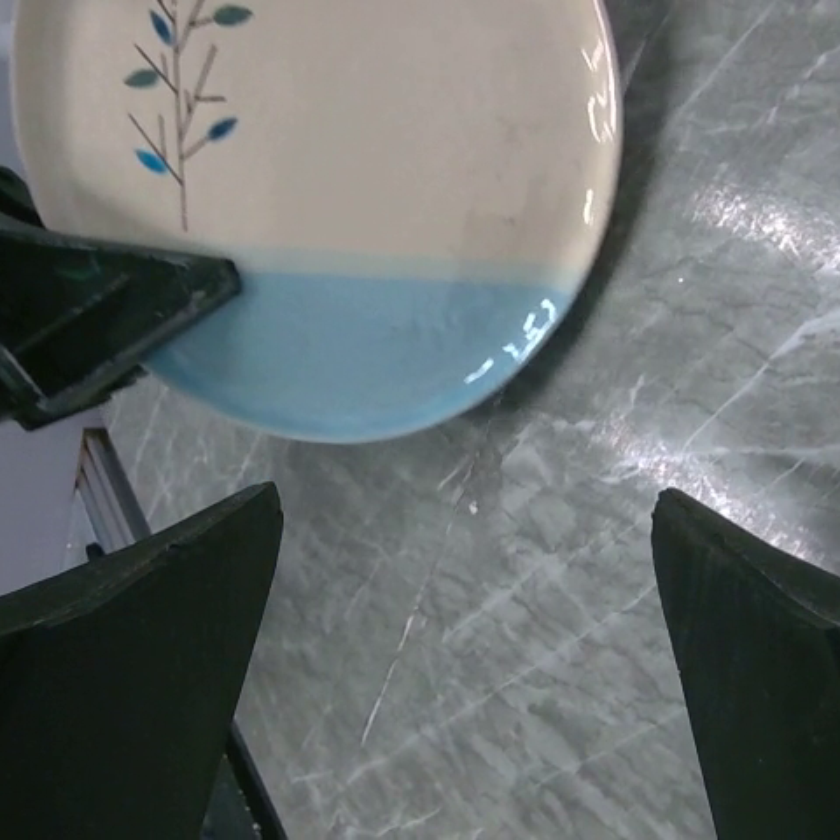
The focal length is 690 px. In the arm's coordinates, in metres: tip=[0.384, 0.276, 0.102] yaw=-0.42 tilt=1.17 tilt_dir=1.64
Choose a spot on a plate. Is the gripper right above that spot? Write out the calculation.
Plate: pixel (350, 193)
Where the gripper would land: (684, 492)
Error right in the image: about -0.085 m
Error up in the image: about 0.100 m
Image right, in the arm's axes = (cos(yaw), sin(yaw)) = (cos(-0.42), sin(-0.42)) = (0.913, -0.408)
Image up, in the arm's axes = (-sin(yaw), cos(yaw)) = (0.408, 0.913)
Move = error right * image right + error up * image up = -0.085 * (0.913, -0.408) + 0.100 * (0.408, 0.913) = (-0.037, 0.126) m
Target = tip + move = (0.384, 0.276) + (-0.037, 0.126) = (0.347, 0.402) m
Distance to move = sqrt((-0.037)^2 + 0.126^2) = 0.131 m
Lined up (within 0.02 m)? 0.131 >= 0.02, so no
